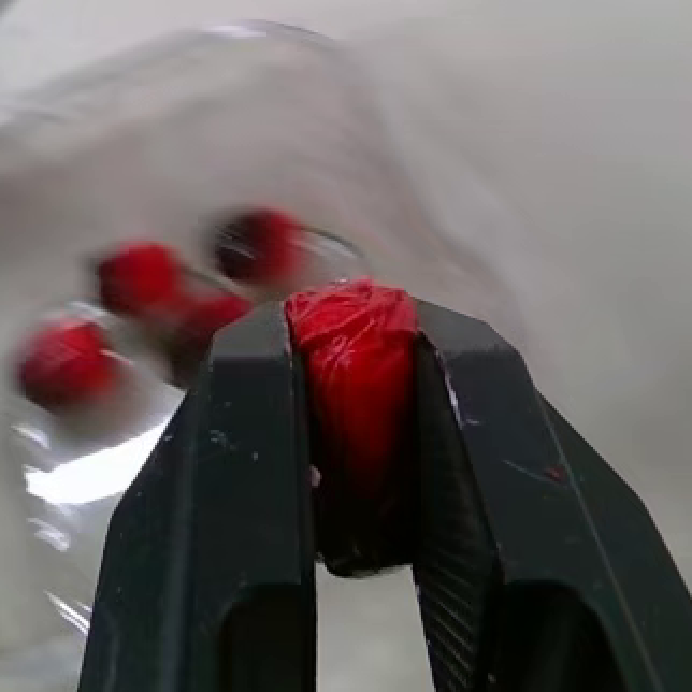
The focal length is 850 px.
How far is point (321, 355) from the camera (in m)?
0.079
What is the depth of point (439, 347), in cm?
7.7
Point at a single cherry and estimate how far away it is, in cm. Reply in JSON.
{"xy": [357, 390], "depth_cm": 7.7}
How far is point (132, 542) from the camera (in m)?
0.064
